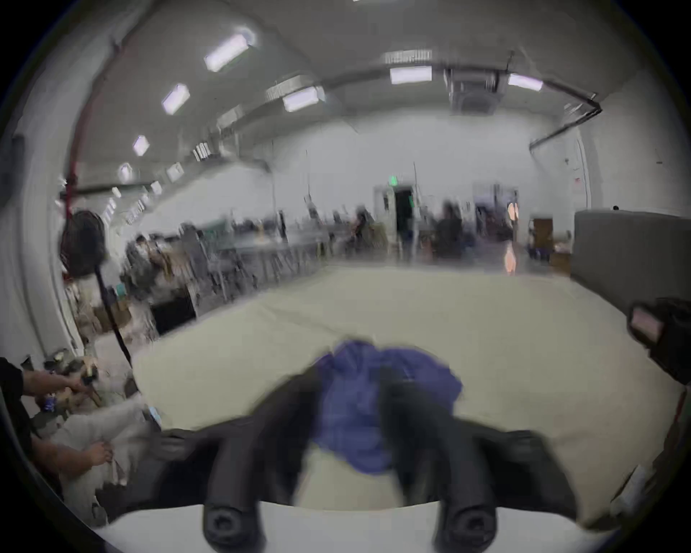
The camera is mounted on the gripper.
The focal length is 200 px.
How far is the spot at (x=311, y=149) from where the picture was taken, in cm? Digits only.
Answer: 714.1
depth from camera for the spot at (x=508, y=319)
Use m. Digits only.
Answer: 0.584
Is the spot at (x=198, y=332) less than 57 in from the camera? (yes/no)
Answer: yes
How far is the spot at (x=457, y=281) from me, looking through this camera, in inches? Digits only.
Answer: 41.6
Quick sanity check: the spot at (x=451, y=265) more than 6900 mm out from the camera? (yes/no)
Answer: no
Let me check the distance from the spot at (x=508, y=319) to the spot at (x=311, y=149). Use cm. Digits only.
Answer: 863.5
